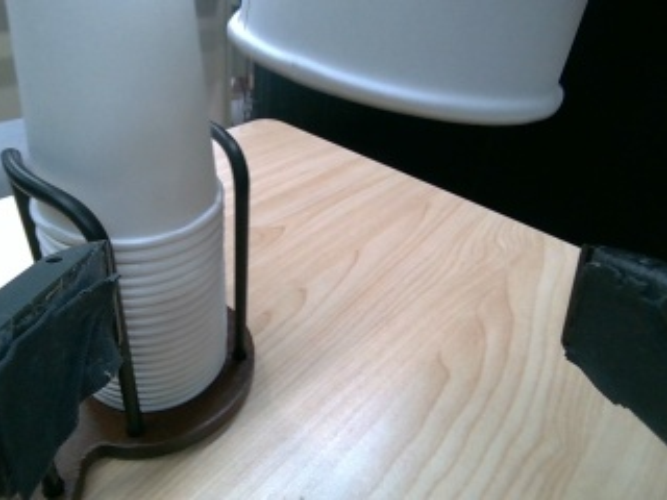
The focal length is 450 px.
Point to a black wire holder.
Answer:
[165, 415]

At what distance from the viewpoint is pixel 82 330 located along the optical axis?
74mm

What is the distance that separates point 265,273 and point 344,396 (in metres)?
0.112

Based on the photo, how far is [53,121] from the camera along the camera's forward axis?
13.3 centimetres

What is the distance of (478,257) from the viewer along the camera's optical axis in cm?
37.2

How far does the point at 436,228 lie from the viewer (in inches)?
15.83

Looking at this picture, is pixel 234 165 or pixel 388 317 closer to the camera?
pixel 234 165

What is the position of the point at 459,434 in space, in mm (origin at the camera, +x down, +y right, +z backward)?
(95, 64, -238)

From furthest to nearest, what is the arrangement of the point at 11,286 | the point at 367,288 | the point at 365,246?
the point at 365,246 > the point at 367,288 > the point at 11,286

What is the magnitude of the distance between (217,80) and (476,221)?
1600mm

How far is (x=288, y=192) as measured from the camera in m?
0.420

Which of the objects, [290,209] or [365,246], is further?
[290,209]

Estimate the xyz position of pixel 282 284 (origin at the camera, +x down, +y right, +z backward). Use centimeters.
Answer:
(2.4, -3.6, -31.3)

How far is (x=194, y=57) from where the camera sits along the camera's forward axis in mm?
149

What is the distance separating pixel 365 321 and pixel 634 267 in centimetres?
22.2

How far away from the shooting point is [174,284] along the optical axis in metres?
0.173

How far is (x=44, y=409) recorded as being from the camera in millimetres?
64

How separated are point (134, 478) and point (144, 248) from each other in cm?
11.1
